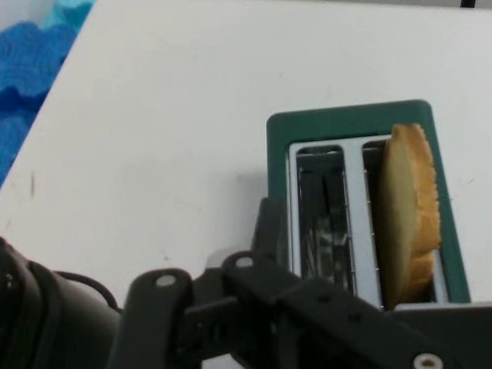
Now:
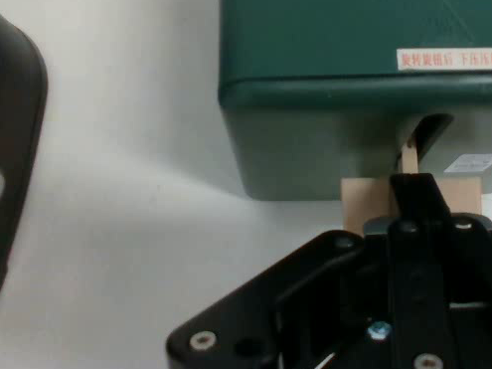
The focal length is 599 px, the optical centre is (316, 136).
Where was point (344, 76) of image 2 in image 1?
out of view
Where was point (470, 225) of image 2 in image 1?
out of view
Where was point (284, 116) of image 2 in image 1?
out of view
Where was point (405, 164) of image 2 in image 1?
out of view
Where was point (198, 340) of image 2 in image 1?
on the gripper
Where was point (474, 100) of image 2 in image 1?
out of view
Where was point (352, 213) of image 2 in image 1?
out of view
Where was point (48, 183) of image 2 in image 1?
out of view
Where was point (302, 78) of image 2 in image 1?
out of view
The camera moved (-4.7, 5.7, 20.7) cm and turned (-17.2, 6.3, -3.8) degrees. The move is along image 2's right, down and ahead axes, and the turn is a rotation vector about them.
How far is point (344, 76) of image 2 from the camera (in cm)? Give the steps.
In image 1: out of view, so can't triangulate
Depth ~ 16.1 cm
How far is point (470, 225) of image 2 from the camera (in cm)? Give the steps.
In image 1: out of view, so can't triangulate
Depth ~ 14.4 cm
